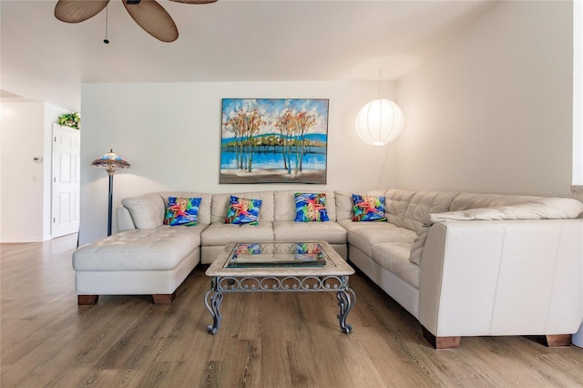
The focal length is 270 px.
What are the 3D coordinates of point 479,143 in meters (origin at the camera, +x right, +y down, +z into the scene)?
(1.70, -0.46, 2.47)

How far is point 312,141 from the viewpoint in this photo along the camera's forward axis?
155 inches

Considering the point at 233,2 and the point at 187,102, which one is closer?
the point at 233,2

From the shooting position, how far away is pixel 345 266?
1.76m

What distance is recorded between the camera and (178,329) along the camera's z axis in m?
1.79

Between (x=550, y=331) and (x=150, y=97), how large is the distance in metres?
4.76

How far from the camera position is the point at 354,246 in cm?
290

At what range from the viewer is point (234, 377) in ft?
4.37

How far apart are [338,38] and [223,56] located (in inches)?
51.9

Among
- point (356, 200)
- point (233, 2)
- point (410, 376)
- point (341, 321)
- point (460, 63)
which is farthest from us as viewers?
point (356, 200)

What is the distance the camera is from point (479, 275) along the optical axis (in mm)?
1491

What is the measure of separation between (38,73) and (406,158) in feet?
16.2

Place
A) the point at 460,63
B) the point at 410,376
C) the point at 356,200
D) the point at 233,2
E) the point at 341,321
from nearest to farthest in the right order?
the point at 410,376
the point at 341,321
the point at 233,2
the point at 460,63
the point at 356,200

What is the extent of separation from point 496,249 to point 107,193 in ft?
14.8

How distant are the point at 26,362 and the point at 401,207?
3.28 m

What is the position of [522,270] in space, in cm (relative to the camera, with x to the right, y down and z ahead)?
(126, 42, 149)

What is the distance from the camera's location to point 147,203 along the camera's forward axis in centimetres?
309

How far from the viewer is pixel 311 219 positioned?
11.4ft

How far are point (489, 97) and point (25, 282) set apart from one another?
4601 millimetres

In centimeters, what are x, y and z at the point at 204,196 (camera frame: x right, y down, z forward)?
(-117, 3, 368)

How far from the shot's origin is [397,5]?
223cm

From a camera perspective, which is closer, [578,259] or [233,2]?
[578,259]

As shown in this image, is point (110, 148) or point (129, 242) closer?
point (129, 242)
